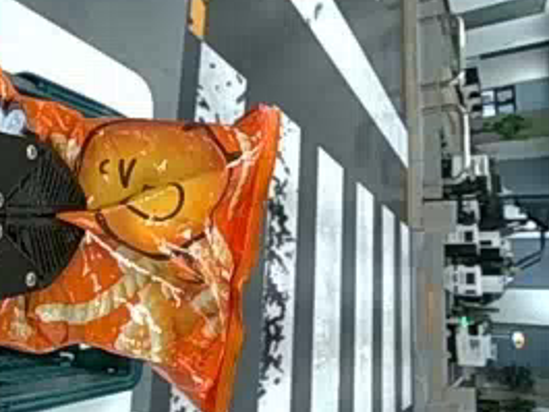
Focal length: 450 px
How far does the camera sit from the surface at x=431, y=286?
Approximately 692.7 cm

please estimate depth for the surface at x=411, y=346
Approximately 587.6 cm

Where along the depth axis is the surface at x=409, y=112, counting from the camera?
Approximately 656.3 cm

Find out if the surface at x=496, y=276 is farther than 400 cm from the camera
Yes

